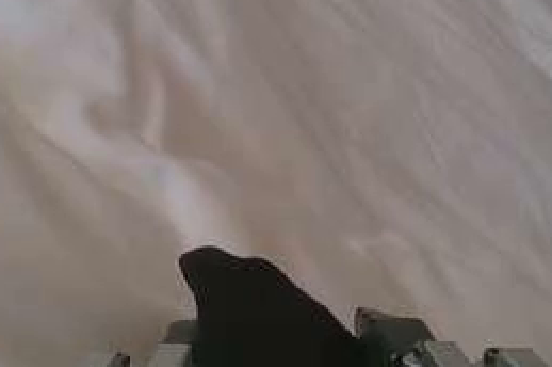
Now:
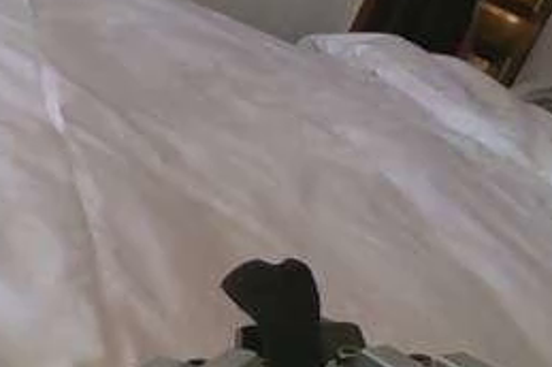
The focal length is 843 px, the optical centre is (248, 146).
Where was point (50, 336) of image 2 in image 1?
[59, 59]
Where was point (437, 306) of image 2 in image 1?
[513, 108]
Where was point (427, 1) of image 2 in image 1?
out of view
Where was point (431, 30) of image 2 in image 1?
out of view
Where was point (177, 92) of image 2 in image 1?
out of view
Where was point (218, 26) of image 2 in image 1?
out of view
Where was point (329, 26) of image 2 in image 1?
out of view
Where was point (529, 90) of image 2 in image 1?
out of view
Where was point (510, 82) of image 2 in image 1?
out of view
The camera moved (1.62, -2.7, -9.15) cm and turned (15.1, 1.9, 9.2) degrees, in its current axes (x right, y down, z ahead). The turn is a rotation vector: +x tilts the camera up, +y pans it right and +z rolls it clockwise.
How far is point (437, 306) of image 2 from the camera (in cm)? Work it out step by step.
Same point in image 1: (513, 108)
Lens distortion: small
Corrected for the turn = (513, 108) rotated by (-15.1, -1.9, -9.2) degrees = (495, 291)
Shift in x = 495 - 437 = 58 px
Pixels from centre = 495 - 248 = 247 px
Depth = (focal length * move right - pixels from centre * move ahead) / shift = (843 * 1.62 - 247 * (-9.15)) / 58 = (1365.66 - (-2260.05)) / 58 = 3625.71 / 58 = 62.5 cm
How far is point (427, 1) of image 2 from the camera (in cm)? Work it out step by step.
Same point in image 1: out of view, so can't triangulate
Depth ~ 385.1 cm
